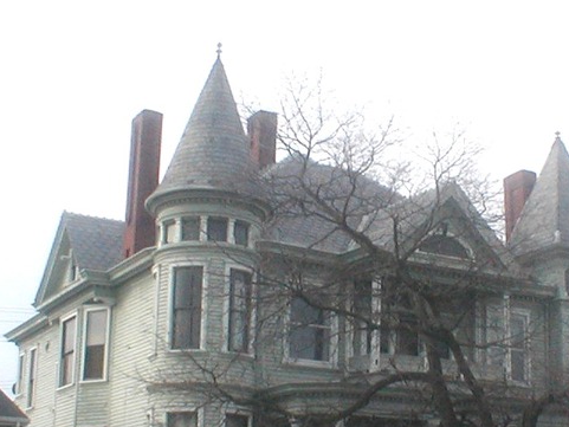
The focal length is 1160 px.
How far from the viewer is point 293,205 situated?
2216cm

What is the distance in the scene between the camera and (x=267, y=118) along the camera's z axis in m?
34.9

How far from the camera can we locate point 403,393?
29994 millimetres

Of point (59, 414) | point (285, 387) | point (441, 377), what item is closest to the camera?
point (441, 377)

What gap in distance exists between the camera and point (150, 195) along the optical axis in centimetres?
3191

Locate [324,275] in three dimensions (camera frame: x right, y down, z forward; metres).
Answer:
(1.07, 1.63, 30.65)

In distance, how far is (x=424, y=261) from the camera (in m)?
30.2

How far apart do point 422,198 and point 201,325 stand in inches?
332

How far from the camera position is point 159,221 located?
1242 inches

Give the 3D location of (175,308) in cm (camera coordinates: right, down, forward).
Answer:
(-281, 246, 3034)

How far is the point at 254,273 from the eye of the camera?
1015 inches

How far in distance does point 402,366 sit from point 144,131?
10.6 meters

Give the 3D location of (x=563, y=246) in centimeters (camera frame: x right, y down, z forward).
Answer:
(870, 102, 3545)

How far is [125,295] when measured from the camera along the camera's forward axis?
33.7 metres

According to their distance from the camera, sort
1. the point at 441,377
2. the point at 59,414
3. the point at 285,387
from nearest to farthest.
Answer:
the point at 441,377 → the point at 285,387 → the point at 59,414

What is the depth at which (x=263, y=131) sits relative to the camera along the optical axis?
34261 mm

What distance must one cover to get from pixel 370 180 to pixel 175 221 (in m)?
8.77

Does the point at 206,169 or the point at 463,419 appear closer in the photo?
the point at 463,419

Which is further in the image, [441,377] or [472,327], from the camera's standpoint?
[472,327]

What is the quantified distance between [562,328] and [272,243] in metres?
11.0

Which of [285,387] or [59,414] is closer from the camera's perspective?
[285,387]

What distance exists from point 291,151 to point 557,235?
16.0 metres

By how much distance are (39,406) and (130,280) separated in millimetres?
7419
